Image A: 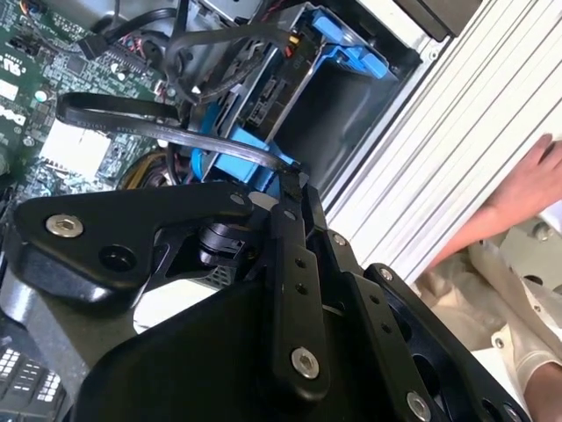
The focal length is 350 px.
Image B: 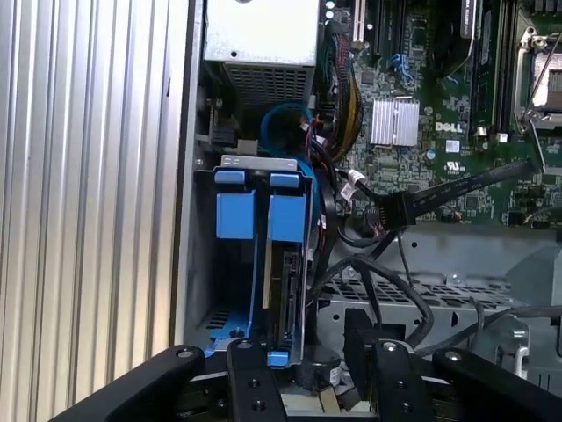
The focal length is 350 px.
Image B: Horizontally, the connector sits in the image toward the right.
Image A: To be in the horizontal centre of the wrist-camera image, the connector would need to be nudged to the right.
